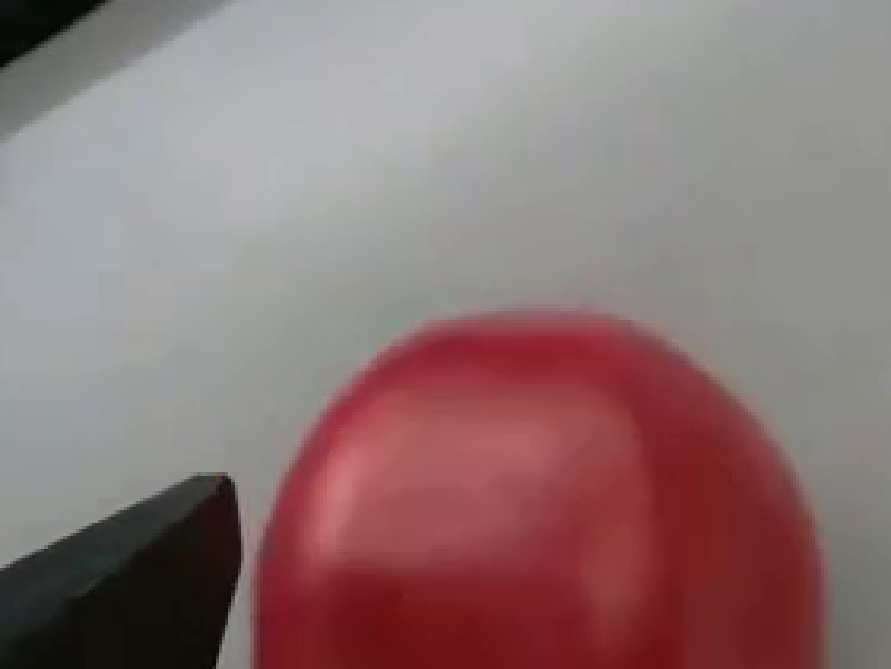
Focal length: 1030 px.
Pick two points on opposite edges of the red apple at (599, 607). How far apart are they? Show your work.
True size ≈ 7.3 cm
Edges: (255, 607), (825, 607)
Size in pixels = 825 - 255 = 570 px
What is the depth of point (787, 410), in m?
0.18
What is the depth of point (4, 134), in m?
0.23
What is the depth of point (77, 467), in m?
0.21
